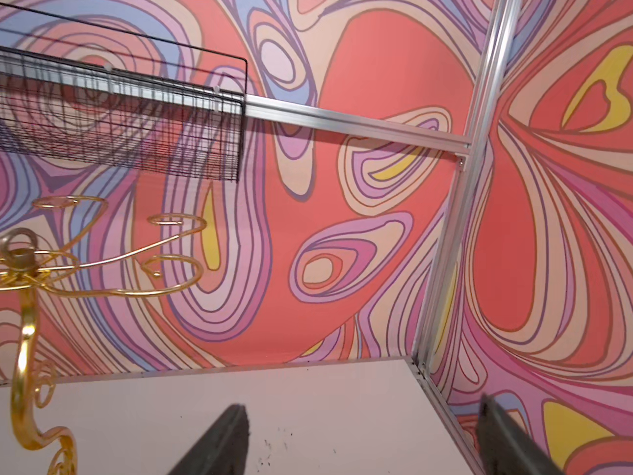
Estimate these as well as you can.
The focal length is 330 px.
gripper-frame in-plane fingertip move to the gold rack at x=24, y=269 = left: 230 millimetres, down: 33 millimetres
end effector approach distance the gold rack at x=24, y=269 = 126 millimetres
